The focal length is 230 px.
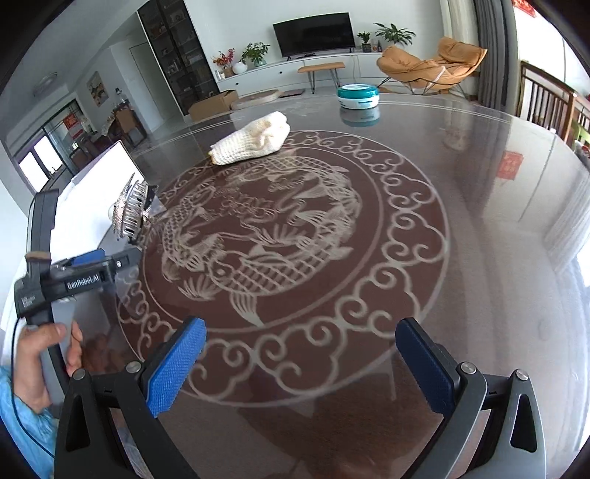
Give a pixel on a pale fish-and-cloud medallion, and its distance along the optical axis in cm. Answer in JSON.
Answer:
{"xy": [280, 236], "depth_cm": 18.7}

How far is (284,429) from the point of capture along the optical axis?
0.334 ft

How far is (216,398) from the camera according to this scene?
119 millimetres

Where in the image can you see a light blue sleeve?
(39,428)

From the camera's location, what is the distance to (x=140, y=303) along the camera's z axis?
180 millimetres

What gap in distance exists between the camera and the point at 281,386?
11.8cm

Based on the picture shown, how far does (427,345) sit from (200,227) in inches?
8.71

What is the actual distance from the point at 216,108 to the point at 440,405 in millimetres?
3142

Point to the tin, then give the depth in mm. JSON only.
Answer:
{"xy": [358, 97], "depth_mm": 299}

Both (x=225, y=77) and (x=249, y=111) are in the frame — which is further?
(x=225, y=77)

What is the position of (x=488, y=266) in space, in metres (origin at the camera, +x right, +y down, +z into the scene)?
(0.142, 0.011, 0.126)

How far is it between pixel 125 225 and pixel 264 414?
0.267 meters

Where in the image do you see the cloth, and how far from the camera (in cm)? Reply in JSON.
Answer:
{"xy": [254, 138], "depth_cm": 25.1}

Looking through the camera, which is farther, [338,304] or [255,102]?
[255,102]

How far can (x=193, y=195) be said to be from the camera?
264 millimetres

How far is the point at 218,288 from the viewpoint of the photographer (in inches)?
6.69

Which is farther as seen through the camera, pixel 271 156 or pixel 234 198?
pixel 271 156

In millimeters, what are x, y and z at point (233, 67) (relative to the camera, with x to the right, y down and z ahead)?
(-859, -2429, 2133)

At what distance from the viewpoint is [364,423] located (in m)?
0.095

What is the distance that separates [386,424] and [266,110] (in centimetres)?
51.9

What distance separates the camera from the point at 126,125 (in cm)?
277.1
